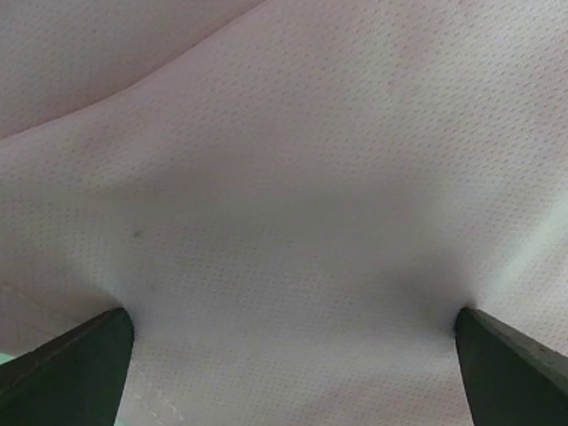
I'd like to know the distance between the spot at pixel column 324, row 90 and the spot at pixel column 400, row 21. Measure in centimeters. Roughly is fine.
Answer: 2 cm
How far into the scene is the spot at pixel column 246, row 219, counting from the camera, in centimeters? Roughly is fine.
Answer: 13 cm
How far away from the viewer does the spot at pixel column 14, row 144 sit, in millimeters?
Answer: 126 mm
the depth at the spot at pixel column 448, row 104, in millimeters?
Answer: 119 mm
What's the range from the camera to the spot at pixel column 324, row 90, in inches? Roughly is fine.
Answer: 5 in
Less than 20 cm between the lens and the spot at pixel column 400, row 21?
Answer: Yes
